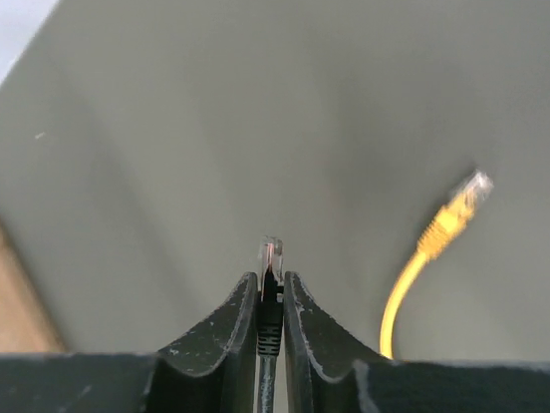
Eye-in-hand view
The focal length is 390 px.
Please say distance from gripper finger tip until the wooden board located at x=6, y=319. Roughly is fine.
My estimate: 35 cm.
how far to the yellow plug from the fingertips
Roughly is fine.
9 cm.
